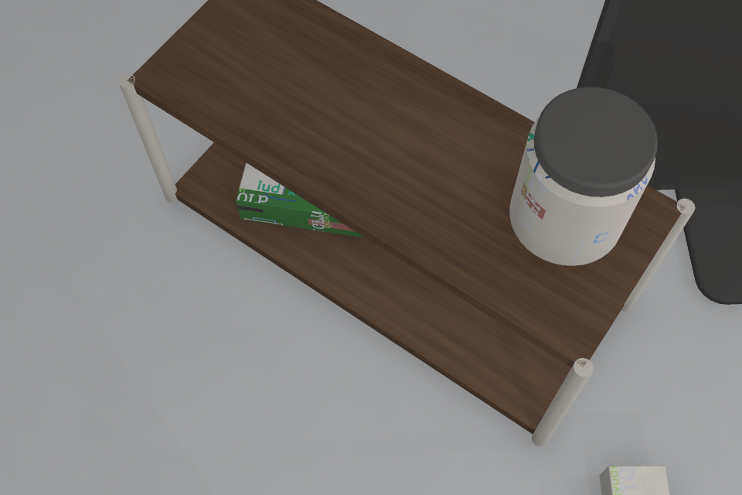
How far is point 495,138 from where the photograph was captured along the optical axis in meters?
0.729

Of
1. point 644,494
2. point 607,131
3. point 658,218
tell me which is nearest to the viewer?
point 607,131

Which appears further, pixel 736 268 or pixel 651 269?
pixel 736 268

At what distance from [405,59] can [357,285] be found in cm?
22.0

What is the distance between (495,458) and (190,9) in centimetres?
58.8

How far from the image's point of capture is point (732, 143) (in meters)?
0.766

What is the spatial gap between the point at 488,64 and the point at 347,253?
0.904ft

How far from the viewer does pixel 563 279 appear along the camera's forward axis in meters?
0.675

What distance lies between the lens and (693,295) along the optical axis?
0.876 m

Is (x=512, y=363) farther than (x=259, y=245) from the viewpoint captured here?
No

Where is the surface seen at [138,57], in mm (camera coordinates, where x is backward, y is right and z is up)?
(-1001, -251, 205)

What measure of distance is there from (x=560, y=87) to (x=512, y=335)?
29.3cm

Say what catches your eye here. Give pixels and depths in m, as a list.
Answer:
- jar (582, 175): 0.581 m

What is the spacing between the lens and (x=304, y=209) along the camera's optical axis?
0.861 m

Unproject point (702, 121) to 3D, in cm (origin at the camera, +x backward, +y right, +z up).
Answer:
(-73.4, 26.3, 10.0)

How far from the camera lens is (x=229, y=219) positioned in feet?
2.949

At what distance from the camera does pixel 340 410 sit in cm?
82.7

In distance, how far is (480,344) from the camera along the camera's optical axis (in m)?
0.841
